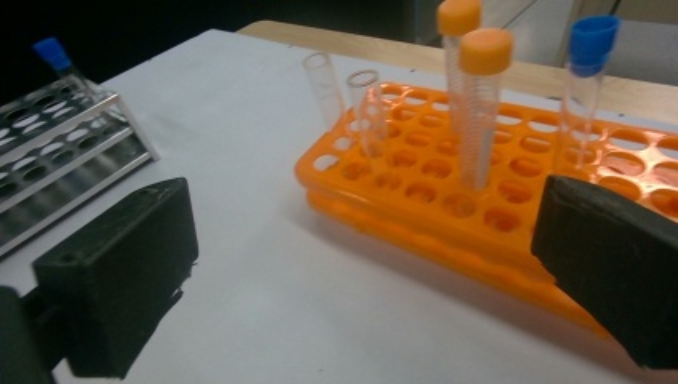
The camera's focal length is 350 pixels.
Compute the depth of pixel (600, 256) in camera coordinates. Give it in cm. 6.8 cm.
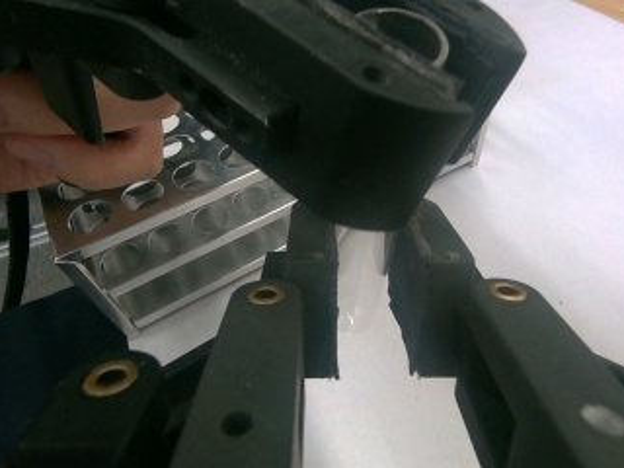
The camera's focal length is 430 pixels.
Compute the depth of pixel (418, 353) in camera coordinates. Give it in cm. 8.1 cm.
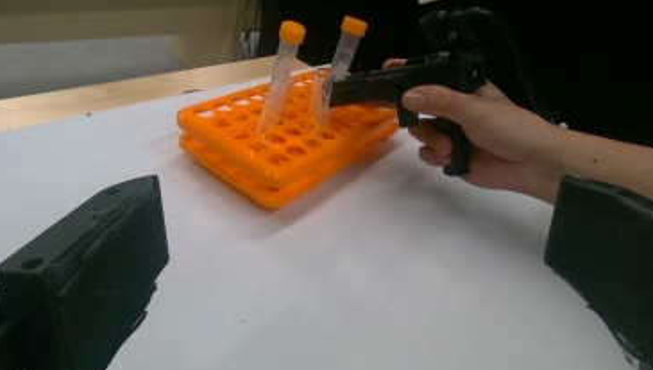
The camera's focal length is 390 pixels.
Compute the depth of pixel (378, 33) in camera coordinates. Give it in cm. 126.9 cm.
